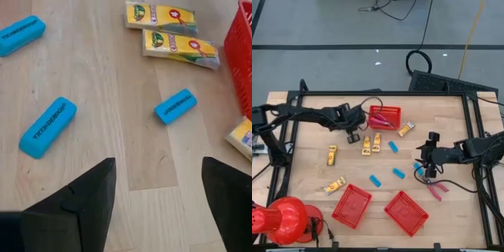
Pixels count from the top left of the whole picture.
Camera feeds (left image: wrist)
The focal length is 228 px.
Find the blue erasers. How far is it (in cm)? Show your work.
Pixel: (48, 126)
Edges: (26, 153), (70, 100)
Apparent span = √((70 − 26)² + (153 − 100)²) = 69 px
Actual span ≈ 6.0 cm
Distance from the camera = focal length × actual span / apparent span = 228 × 6.0 / 69 = 19.8 cm
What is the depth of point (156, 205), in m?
0.20
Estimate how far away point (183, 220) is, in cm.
20.3
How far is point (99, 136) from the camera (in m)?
0.22
